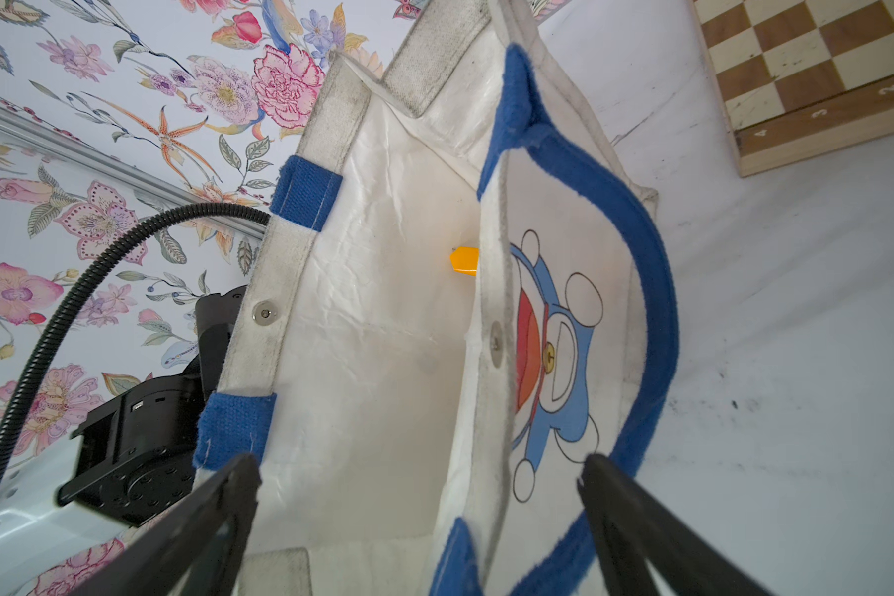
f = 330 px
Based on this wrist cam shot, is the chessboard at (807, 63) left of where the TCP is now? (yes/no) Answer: No.
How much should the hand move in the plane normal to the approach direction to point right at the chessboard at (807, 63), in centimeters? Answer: Right 25.3 centimeters, up 11.2 centimeters.
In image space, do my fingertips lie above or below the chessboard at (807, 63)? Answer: Below.
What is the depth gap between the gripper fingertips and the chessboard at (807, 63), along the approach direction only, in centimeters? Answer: 19.4 centimeters.
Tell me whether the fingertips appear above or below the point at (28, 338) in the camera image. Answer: Below.
